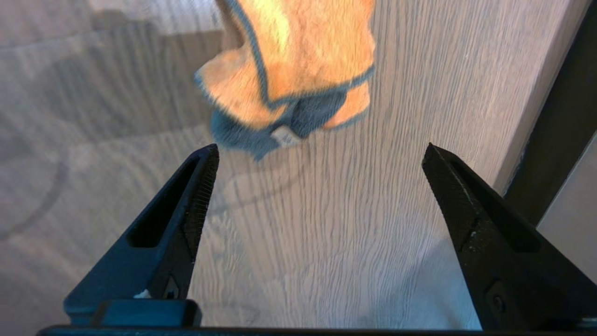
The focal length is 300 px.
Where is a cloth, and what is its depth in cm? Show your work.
Pixel: (282, 85)
Edges: (195, 79), (366, 79)
Apparent size = 366 - 195 = 171 px
True size: about 10.6 cm
Depth = focal length * true size / apparent size = 300 * 10.6 / 171 = 18.6 cm
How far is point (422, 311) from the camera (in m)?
0.59
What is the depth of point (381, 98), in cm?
25.8
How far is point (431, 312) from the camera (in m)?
0.61
